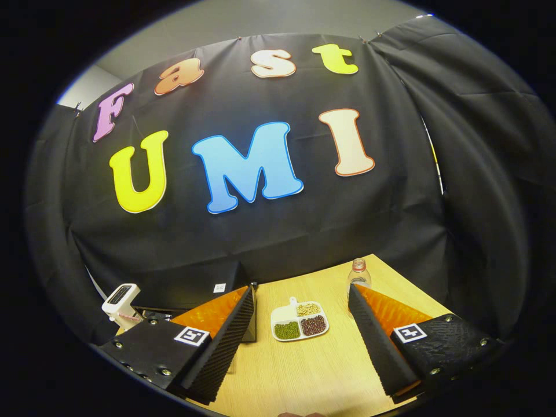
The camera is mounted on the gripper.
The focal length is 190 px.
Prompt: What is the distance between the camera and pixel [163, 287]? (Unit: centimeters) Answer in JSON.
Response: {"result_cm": 43.2}

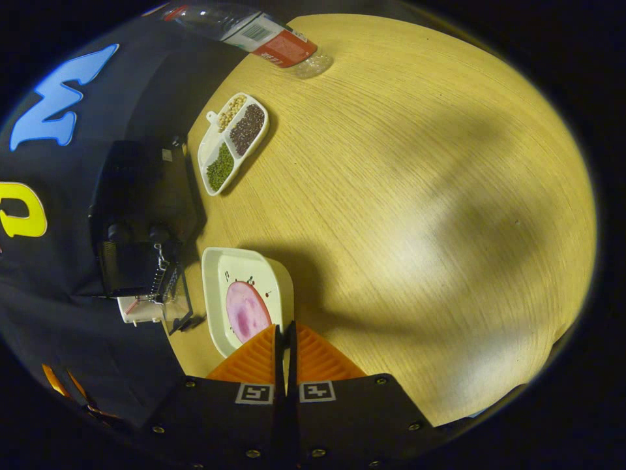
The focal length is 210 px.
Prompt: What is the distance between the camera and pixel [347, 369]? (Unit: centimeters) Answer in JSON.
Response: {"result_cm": 8.0}

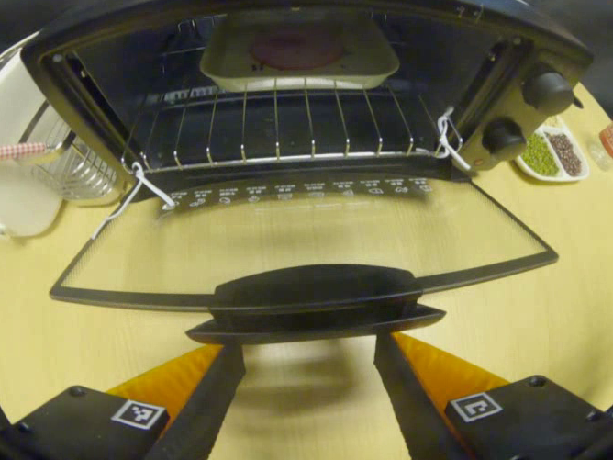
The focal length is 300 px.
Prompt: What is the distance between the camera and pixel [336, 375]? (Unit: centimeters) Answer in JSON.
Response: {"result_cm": 20.1}

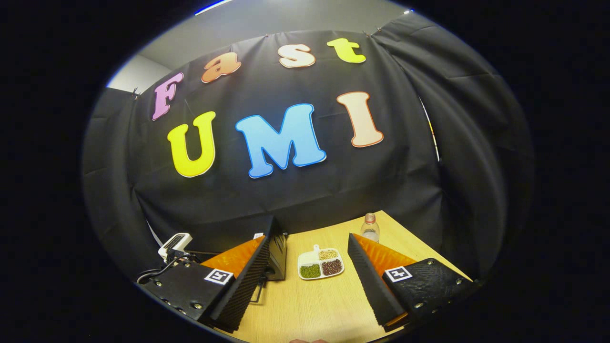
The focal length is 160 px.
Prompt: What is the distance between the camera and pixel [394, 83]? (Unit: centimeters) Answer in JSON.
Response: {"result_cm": 54.4}

